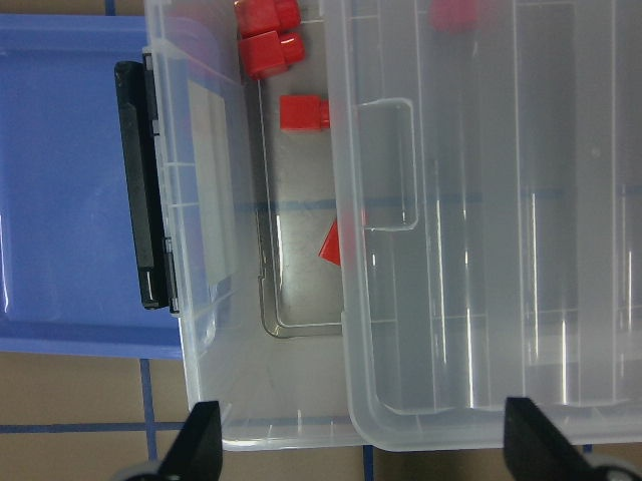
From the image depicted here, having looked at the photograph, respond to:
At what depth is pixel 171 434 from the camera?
51.7cm

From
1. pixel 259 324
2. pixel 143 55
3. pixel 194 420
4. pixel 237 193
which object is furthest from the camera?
pixel 259 324

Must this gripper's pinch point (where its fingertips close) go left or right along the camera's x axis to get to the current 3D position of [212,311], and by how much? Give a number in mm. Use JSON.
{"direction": "left", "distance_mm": 99}

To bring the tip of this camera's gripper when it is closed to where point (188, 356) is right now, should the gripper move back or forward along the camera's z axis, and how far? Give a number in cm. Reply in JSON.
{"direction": "forward", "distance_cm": 17.0}

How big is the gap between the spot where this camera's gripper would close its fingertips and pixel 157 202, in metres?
0.243

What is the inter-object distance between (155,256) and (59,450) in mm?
340

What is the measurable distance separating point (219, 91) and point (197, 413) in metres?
0.313

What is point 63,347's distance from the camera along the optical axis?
1.591 ft

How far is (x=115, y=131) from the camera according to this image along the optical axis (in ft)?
1.543

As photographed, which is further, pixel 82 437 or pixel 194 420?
pixel 82 437

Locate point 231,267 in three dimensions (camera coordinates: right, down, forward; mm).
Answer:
(-82, 24, 402)

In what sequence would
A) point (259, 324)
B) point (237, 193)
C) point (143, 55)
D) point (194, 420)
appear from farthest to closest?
point (259, 324), point (237, 193), point (143, 55), point (194, 420)

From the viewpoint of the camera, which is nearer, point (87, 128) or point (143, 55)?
point (143, 55)

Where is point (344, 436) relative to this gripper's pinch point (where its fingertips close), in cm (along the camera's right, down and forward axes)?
(0.2, 8.5, 17.8)

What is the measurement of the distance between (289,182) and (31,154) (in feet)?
0.876

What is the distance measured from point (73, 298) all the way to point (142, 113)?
0.856 feet

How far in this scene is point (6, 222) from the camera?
48.6 cm

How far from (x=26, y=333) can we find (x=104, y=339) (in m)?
0.085

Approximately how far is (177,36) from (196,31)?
3.5 centimetres

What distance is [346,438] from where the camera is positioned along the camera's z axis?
337 millimetres

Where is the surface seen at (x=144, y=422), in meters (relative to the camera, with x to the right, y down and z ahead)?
(-0.201, 0.204, 0.515)

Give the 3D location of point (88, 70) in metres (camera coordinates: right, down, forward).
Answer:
(-0.237, -0.169, 0.462)

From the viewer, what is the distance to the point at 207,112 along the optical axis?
36.2 centimetres

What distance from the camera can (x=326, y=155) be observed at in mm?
469

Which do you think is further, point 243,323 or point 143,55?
point 243,323

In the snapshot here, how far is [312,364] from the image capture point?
1.635 ft

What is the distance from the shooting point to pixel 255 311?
0.476 metres
